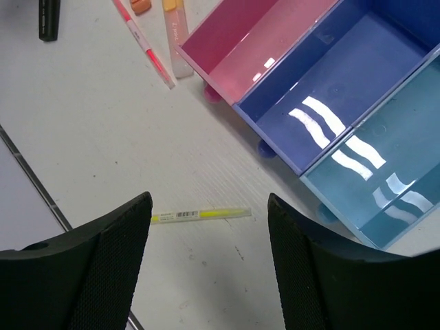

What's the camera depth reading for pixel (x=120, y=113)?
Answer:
12.8 inches.
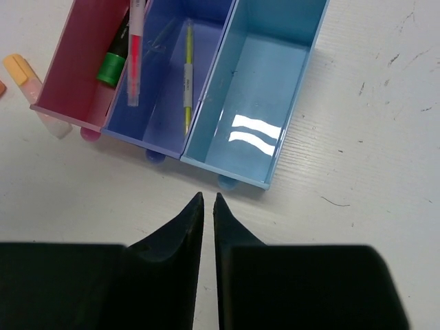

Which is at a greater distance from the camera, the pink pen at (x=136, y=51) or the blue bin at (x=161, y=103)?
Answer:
The blue bin.
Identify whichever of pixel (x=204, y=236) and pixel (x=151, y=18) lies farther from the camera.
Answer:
Pixel (x=151, y=18).
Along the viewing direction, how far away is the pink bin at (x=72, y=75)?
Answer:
10.7 inches.
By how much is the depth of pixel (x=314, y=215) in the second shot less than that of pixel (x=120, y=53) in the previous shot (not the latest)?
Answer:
2.4 inches.
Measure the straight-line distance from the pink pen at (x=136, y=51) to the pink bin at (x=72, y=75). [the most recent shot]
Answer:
4.3 inches.
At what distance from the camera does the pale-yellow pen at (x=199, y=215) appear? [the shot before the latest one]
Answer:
11.4 inches.
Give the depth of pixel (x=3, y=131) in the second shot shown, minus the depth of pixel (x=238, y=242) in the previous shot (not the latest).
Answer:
1.9 inches.
